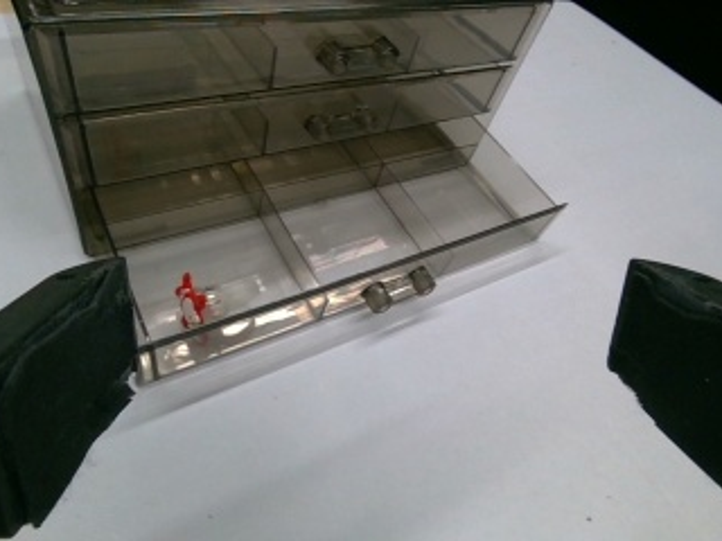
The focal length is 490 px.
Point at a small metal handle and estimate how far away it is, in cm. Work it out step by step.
Pixel: (346, 57)
Edge pixels: (316, 57), (398, 53)
Span in pixels = sqrt((398 - 316)^2 + (57 - 53)^2) = 82 px
True span: about 3.4 cm
Depth = focal length * true span / span in pixels = 490 * 3.4 / 82 = 20.3 cm
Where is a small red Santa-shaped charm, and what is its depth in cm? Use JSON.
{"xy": [192, 298], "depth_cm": 18.5}
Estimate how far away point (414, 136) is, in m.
0.307
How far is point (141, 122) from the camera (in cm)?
17.7
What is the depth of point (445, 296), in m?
0.244
